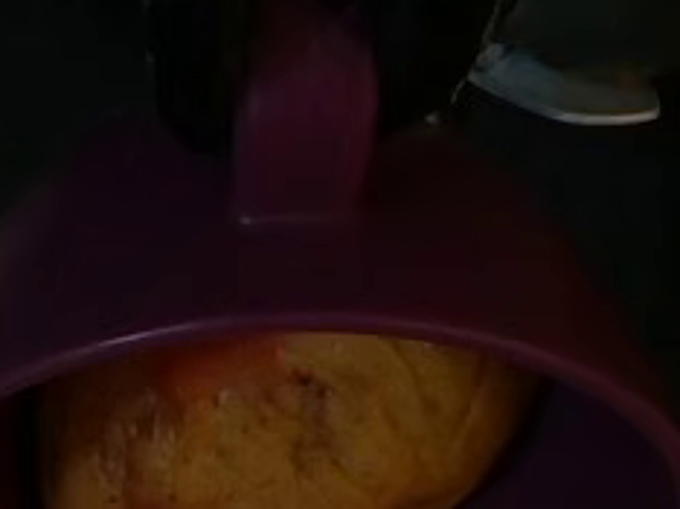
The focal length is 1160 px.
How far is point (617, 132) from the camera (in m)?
0.64
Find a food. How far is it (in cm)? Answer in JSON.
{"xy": [228, 478], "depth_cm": 13.5}
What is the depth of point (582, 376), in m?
0.09
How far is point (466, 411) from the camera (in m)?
0.13
